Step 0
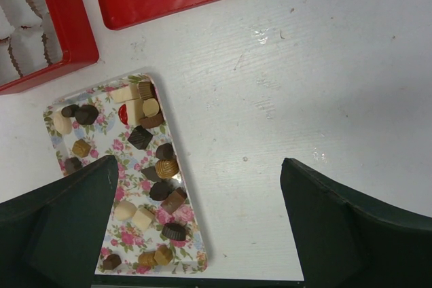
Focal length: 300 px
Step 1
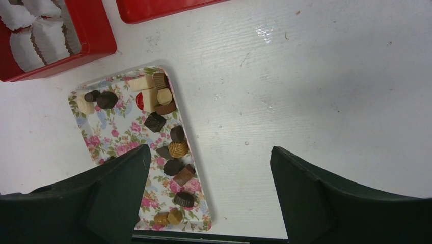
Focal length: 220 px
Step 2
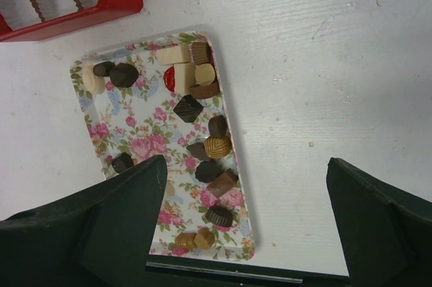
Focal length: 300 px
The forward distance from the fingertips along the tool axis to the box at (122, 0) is 8.6 inches.
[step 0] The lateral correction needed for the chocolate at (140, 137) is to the left.
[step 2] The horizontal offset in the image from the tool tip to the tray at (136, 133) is 6.0 inches left.
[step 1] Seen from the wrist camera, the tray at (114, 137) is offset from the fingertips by 7.1 inches left.
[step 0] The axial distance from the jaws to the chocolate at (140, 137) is 6.5 inches.
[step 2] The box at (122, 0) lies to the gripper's left.
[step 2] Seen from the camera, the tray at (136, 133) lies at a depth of 15.6 inches.
